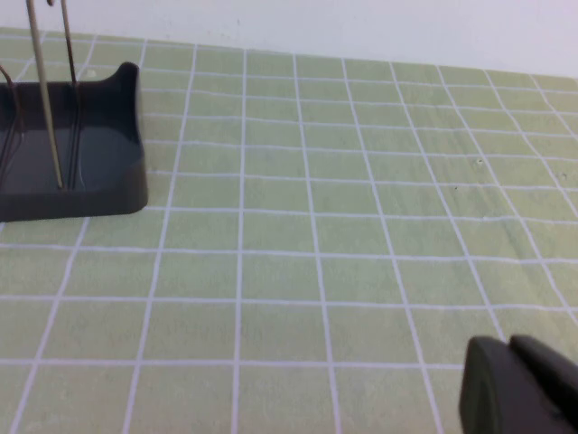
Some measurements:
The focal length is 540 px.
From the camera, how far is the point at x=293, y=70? Maybe 53.3 centimeters.
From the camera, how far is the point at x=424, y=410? Maybe 26.8 centimeters.
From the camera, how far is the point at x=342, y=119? Maybe 47.2 centimeters.
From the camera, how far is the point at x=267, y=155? Maybe 42.0 centimeters.
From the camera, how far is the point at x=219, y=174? Maybe 39.7 centimeters.
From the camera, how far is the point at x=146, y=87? Maybe 48.5 centimeters.
